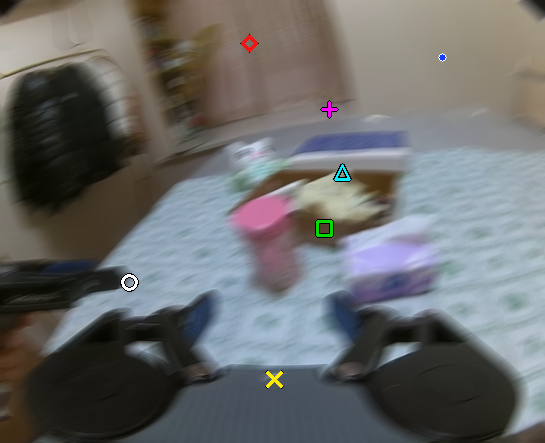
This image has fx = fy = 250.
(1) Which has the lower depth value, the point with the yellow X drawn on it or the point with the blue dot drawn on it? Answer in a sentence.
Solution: Between the point with the yellow X drawn on it and the point with the blue dot drawn on it, the one closer to the camera is the point with the yellow X drawn on it.
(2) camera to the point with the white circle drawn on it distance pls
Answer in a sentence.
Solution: The distance between the camera and the point with the white circle drawn on it comes out to 55.1 centimetres.
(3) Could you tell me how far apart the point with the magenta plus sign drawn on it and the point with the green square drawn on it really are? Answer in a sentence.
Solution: Taking depth into account, the point with the magenta plus sign drawn on it and the point with the green square drawn on it are 160.0 centimetres apart.
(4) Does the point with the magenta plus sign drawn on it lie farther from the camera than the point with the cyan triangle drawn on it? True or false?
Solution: true
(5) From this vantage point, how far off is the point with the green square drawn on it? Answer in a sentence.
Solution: The z-distance from the camera to the point with the green square drawn on it is 45.9 centimetres.
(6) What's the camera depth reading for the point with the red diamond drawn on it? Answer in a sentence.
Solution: The depth at the point with the red diamond drawn on it is 176.4 centimetres.
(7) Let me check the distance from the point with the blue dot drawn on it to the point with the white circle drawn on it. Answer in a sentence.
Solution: The distance separating the point with the blue dot drawn on it and the point with the white circle drawn on it is roughly 181.8 centimetres.
